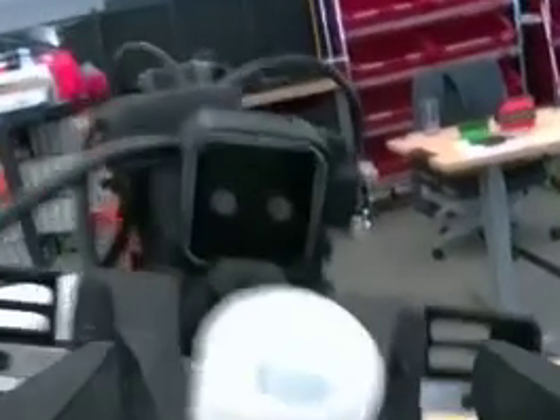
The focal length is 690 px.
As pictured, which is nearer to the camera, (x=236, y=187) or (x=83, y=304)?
(x=83, y=304)

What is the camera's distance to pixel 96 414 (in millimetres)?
90

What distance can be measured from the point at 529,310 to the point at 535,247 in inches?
37.18

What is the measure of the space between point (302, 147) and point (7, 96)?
94.62 inches

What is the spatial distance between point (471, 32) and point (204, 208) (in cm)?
440.1

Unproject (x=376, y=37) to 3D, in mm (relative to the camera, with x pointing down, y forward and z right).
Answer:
(-1045, 4302, 574)

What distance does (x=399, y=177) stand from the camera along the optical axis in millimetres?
4492

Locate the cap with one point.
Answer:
(276, 385)

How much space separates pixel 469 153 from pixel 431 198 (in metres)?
1.45

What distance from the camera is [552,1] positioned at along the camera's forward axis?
4.36 meters

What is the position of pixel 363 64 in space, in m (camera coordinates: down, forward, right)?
(-0.871, 4.257, 0.493)

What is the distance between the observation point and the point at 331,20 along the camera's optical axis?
4323 millimetres

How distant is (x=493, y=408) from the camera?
0.332 feet

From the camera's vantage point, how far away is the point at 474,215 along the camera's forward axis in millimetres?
3718

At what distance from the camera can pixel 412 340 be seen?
20.0 centimetres

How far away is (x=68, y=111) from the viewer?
2.66 metres
